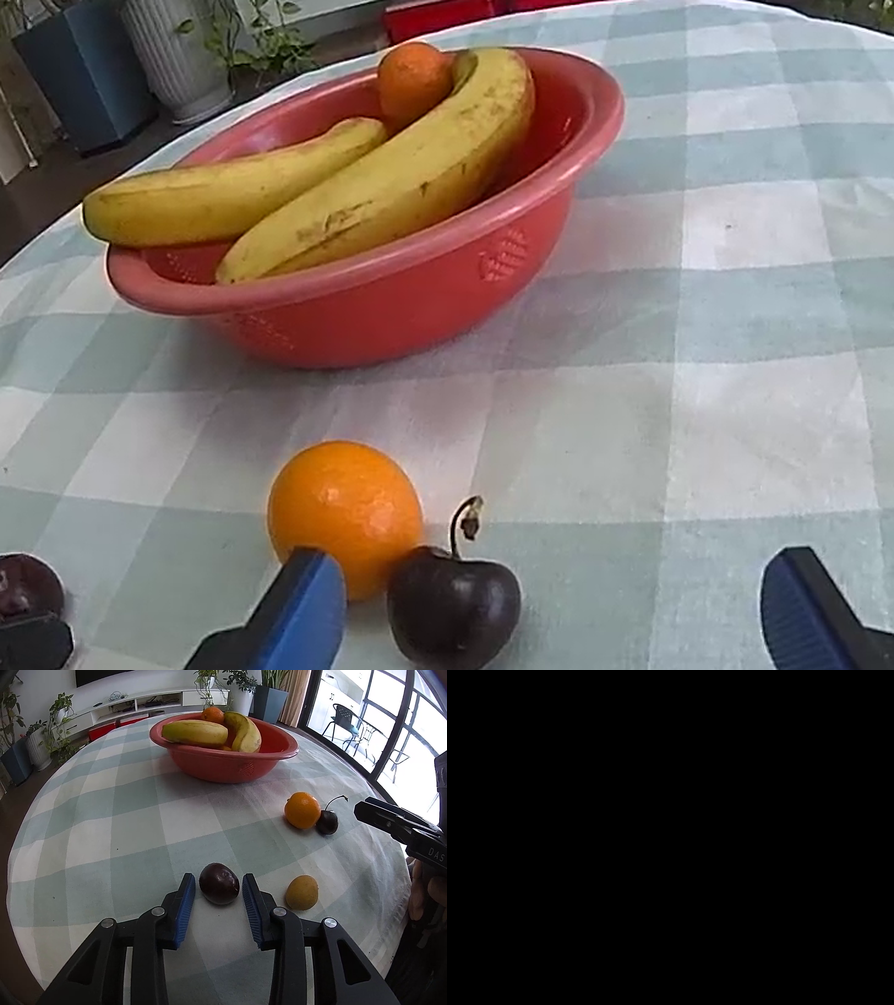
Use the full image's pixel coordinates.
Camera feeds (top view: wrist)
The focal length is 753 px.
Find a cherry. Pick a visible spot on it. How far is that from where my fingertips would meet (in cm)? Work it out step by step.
Where the fingertips would meet: pixel (554, 573), depth: about 12.9 cm
Cherry: pixel (455, 609), depth: about 15.2 cm
Forward = object depth - fingertip depth = 15.2 - 12.9 = 2.3 cm
Right of the fingertips: about -2.1 cm
Down from the fingertips: about 1.5 cm
Total distance = sqrt(forward^2 + right^2 + down^2) = sqrt(2.3^2 + (-2.1)^2 + 1.5^2) = 3.5 cm
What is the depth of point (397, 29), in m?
2.06
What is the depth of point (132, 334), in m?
0.30
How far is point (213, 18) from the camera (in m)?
1.96
